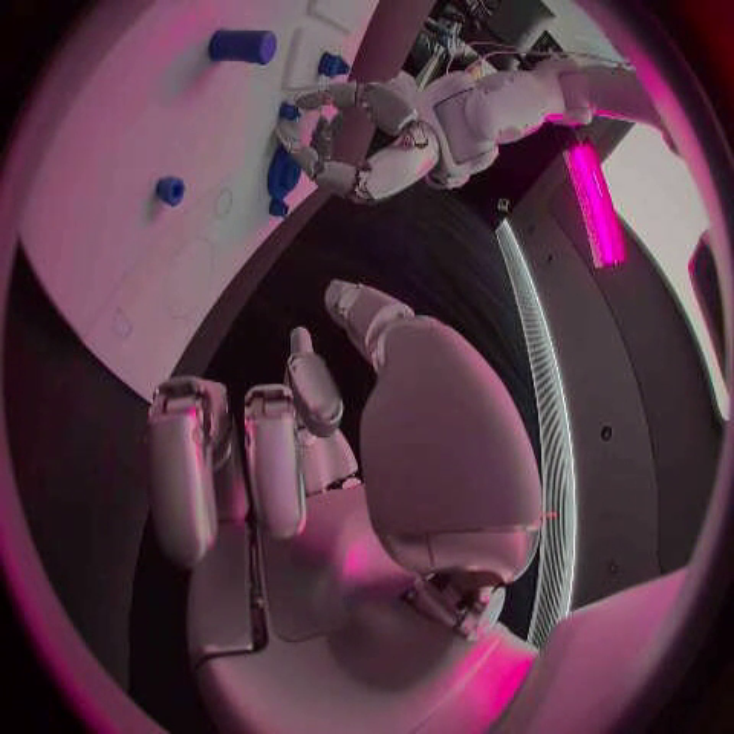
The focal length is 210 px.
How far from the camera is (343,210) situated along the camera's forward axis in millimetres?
1021

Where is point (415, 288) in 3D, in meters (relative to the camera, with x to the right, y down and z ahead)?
(0.282, -0.325, 1.014)

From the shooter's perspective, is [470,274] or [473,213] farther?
[473,213]

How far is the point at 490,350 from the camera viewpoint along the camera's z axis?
3.650 ft

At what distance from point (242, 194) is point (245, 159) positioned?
30mm

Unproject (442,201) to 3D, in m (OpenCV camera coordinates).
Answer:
(0.872, -1.407, 1.825)

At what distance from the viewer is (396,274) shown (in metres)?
0.992

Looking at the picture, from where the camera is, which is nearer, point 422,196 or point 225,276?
point 225,276

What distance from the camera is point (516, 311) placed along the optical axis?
1579 mm

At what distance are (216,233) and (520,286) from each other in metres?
2.402

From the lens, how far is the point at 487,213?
7.964 ft

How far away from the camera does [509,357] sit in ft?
3.968

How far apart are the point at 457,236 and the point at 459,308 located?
32.95 inches

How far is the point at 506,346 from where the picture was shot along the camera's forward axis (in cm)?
124.0

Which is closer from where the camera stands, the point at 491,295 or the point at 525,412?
the point at 525,412

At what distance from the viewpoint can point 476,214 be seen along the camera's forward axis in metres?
2.270

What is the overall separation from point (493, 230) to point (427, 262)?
2.258 m
